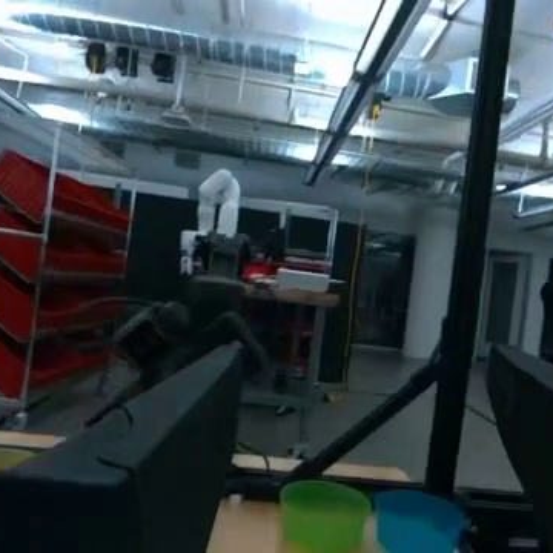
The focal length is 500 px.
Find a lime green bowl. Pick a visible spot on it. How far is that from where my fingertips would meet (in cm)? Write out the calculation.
Where the fingertips would meet: pixel (374, 368), depth ~ 11.0 cm
Lime green bowl: pixel (315, 530), depth ~ 60.4 cm
Forward = object depth - fingertip depth = 60.4 - 11.0 = 49.4 cm
Right of the fingertips ~ -2.5 cm
Down from the fingertips ~ 28.5 cm
Straight-line distance = sqrt(forward**2 + right**2 + down**2) = sqrt(49.4**2 + (-2.5)**2 + 28.5**2) = 57.1 cm
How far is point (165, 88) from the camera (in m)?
3.975
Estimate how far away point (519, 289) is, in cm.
483.7
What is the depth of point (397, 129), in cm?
444.3
